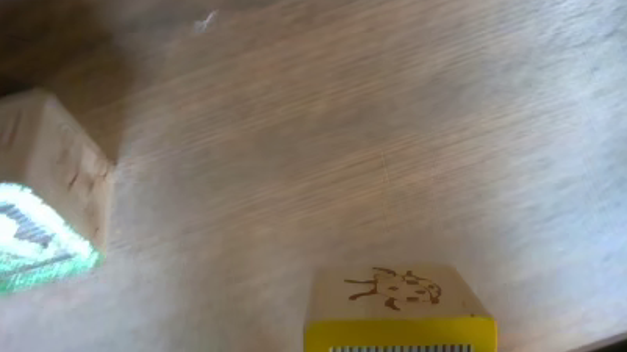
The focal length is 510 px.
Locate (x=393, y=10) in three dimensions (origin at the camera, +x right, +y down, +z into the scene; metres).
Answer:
(0.019, -0.039, 0.122)

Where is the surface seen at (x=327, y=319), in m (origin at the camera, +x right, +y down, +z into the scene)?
(0.002, 0.021, 0.075)

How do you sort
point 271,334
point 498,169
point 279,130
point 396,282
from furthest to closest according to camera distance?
point 271,334 > point 498,169 > point 279,130 > point 396,282

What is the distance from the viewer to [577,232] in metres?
0.206

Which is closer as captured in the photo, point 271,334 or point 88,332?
point 88,332

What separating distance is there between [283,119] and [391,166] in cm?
4.0

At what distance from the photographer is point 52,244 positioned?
0.393 ft

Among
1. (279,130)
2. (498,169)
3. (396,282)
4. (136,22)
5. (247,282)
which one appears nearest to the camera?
(396,282)

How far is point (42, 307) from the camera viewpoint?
0.607ft

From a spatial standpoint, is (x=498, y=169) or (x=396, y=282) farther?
(x=498, y=169)

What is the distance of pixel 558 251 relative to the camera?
0.703ft

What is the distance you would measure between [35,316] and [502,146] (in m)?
0.171

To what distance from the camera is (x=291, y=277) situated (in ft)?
0.645

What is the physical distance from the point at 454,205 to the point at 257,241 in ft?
0.233

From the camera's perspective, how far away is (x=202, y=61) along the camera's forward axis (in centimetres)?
12.6

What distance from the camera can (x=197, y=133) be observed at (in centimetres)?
14.1

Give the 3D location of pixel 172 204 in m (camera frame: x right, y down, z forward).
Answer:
(-0.041, 0.009, 0.158)

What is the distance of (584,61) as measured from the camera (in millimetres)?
140

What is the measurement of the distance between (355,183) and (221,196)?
0.137 feet

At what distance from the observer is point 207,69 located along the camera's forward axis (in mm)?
128

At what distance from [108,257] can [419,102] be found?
0.362ft

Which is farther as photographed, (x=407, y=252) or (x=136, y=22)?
(x=407, y=252)
